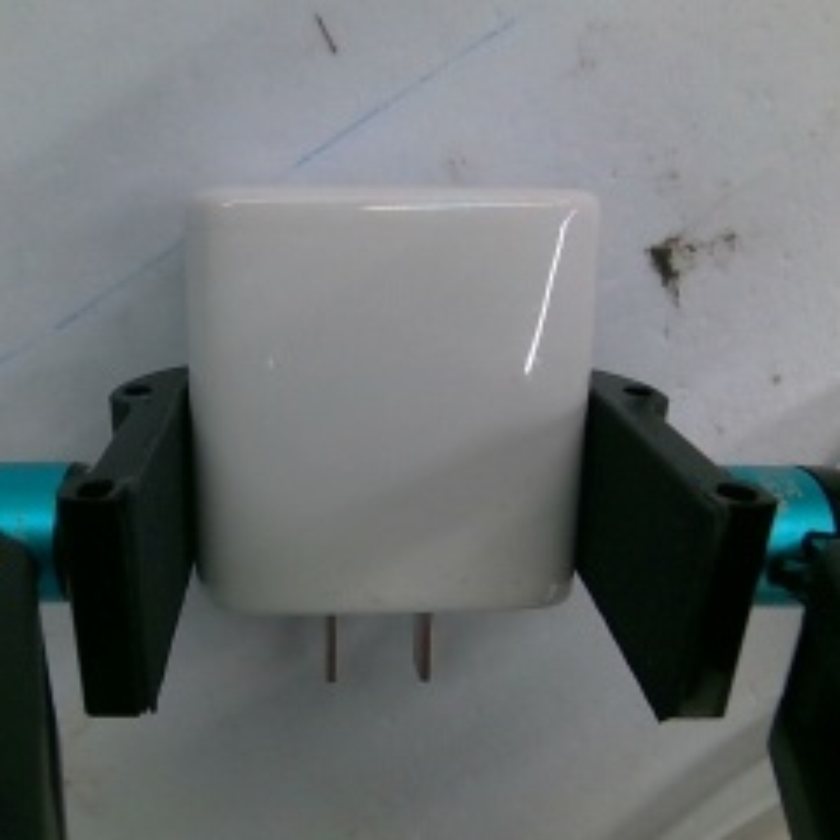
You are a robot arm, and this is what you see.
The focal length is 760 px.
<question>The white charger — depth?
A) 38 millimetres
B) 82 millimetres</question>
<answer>B) 82 millimetres</answer>
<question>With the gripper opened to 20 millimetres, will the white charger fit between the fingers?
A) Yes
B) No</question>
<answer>B) No</answer>
